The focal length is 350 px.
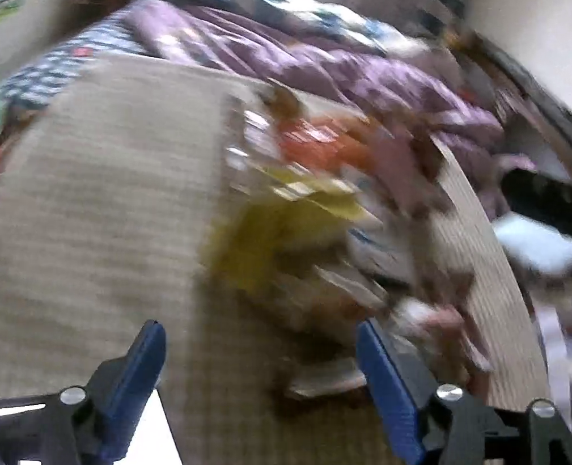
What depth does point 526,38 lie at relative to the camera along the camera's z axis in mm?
1639

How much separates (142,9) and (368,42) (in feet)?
3.485

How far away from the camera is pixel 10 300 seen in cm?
15.3

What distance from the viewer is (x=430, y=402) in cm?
6.7

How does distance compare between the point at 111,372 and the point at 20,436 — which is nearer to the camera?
the point at 20,436

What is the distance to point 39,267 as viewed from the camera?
0.173 metres

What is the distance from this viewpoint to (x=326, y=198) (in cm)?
20.0

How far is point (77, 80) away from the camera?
0.975 ft

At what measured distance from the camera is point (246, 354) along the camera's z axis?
19.4 cm

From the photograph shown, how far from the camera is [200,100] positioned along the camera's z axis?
345 millimetres

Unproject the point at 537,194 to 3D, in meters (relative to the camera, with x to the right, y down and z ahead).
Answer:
(0.125, -0.019, 0.140)

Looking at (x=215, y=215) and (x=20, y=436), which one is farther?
(x=215, y=215)

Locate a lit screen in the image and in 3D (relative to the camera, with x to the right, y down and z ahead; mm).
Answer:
[152, 464], at (-62, 111, 131)

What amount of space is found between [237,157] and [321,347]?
161 mm

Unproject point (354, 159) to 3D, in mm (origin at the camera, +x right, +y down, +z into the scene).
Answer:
(58, -62, 290)

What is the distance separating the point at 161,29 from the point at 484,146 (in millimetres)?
1293

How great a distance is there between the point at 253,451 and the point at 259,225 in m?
0.123

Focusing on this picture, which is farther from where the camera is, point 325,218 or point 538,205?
point 325,218
